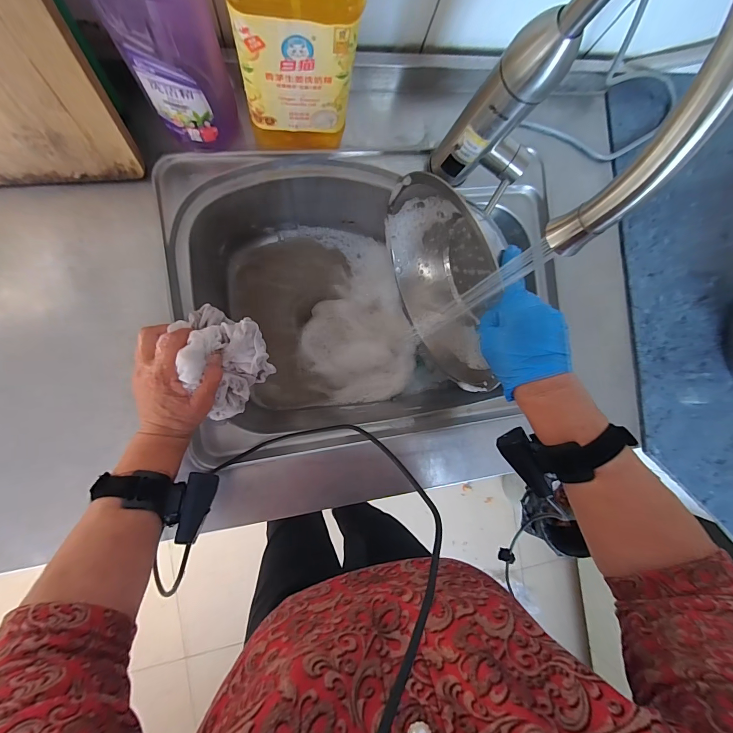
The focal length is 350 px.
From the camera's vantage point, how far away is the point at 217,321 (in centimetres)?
41.8

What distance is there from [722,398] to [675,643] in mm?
532

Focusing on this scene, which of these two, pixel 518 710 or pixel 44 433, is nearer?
pixel 518 710

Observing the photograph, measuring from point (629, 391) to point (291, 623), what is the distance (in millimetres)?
577

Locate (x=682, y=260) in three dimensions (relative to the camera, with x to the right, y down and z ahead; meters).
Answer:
(0.516, -0.173, 0.575)

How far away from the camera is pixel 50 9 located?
0.897ft

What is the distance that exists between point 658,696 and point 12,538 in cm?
63.2

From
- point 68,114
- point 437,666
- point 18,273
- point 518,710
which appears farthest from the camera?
point 18,273

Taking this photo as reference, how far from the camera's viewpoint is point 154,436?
1.217ft

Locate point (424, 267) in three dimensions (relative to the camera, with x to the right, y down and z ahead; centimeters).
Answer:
(10.0, -17.0, 60.3)

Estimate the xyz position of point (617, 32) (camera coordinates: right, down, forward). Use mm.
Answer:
(329, -439, 463)

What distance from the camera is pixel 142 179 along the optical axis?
433mm

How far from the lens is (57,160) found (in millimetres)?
385

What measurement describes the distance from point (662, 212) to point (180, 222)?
0.721m

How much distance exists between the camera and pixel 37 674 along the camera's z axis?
0.719 feet

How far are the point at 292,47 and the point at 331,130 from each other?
0.116m

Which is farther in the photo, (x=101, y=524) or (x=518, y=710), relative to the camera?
(x=101, y=524)

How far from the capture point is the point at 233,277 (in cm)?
60.7

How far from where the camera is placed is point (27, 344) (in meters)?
0.414

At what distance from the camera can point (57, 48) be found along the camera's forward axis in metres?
0.290

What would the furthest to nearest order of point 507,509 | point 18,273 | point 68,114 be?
point 507,509, point 18,273, point 68,114

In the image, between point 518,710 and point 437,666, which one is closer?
point 518,710

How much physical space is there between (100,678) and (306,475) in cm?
26.7
